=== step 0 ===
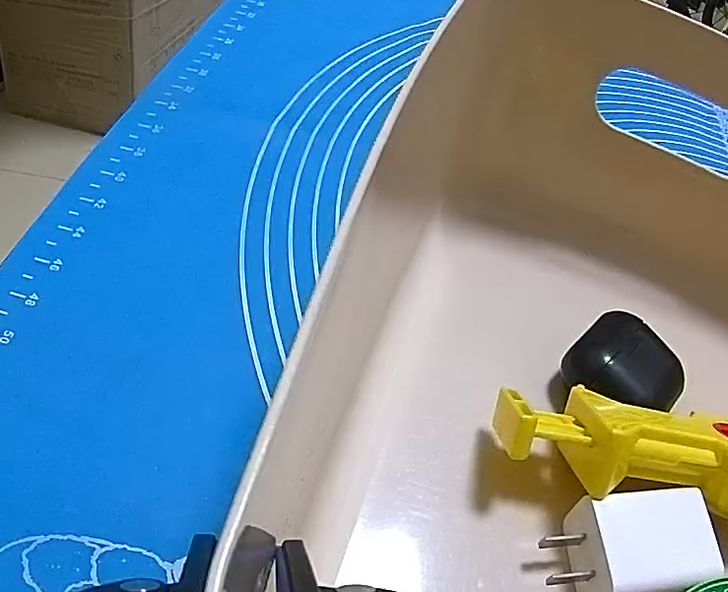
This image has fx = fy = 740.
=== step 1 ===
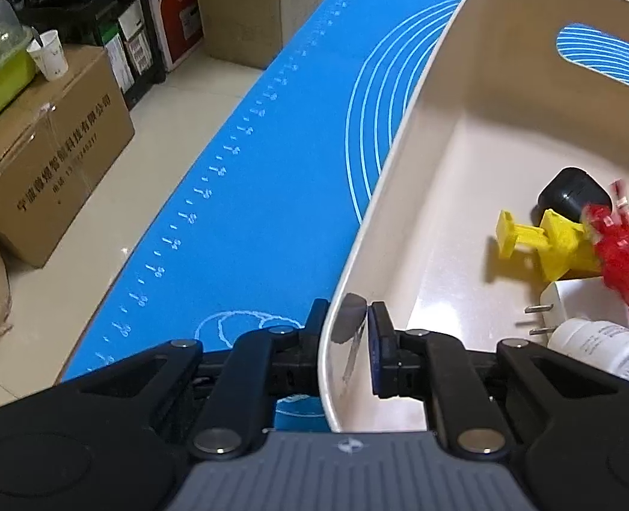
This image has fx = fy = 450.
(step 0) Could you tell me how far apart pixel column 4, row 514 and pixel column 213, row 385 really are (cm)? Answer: 8.2 centimetres.
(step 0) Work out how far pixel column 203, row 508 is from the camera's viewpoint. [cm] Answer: 21.1 centimetres.
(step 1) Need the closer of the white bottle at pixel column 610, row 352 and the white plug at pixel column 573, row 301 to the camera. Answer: The white bottle.
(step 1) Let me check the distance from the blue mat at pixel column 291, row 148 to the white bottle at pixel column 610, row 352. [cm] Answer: 22.2 centimetres.
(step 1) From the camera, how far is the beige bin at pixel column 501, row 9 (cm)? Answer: 23.3 centimetres.
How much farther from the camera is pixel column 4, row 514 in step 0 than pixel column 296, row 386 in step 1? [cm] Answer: 9.7 centimetres.
